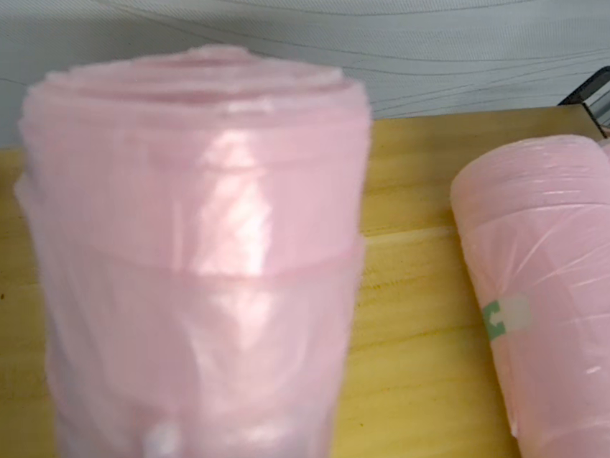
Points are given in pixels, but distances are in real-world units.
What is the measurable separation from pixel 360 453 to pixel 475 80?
1.813 feet

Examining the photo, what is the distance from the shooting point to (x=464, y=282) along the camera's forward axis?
0.201m

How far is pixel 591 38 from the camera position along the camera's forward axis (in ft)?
2.027

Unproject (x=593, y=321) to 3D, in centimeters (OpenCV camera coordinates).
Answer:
(7.7, 2.3, 15.7)

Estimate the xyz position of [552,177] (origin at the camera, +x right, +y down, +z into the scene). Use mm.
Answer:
(75, -16, 174)

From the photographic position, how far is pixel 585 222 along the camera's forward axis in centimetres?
16.9

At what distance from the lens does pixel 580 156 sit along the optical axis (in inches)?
7.01

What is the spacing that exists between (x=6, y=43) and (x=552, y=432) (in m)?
0.442

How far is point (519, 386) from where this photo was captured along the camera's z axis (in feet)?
0.529

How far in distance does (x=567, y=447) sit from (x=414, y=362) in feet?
0.148

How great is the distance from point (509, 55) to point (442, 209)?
18.29 inches

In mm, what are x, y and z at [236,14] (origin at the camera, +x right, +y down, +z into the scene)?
(-64, -183, 430)

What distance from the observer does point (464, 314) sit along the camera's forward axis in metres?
0.195

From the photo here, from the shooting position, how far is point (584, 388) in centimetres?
15.2

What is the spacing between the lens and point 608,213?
0.567 feet

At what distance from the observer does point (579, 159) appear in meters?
0.178
